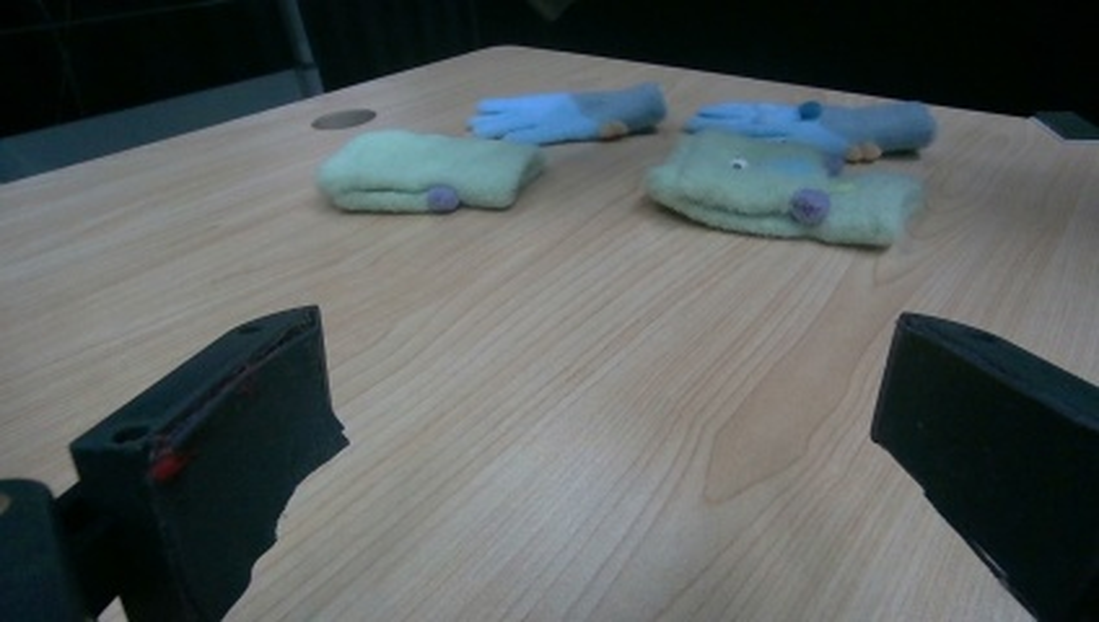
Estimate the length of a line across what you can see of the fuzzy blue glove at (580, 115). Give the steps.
True size ≈ 13.1 cm
Edge pixels: (470, 126), (663, 107)
Size in pixels = √((663 - 470)² + (126 - 107)²) = 194 px
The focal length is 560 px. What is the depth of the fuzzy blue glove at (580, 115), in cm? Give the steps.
Depth = focal length × true size / size in pixels = 560 × 13.1 / 194 = 37.8 cm
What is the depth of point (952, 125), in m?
0.356
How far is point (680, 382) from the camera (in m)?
0.185
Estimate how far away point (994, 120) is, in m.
0.358
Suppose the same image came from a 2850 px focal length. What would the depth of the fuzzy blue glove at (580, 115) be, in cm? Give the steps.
Depth = focal length × true size / size in pixels = 2850 × 13.1 / 194 = 192.4 cm
